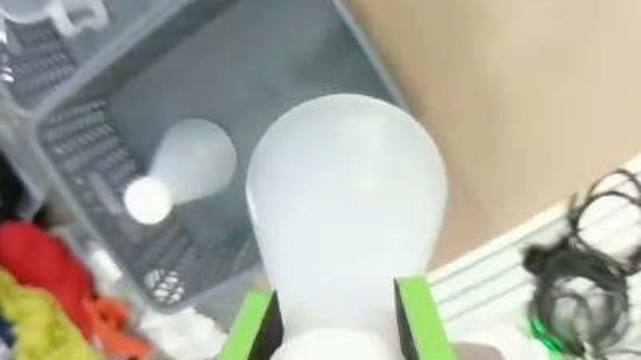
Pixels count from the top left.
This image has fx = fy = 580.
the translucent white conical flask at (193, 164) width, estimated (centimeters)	6.5
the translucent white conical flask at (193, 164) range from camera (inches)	21.3
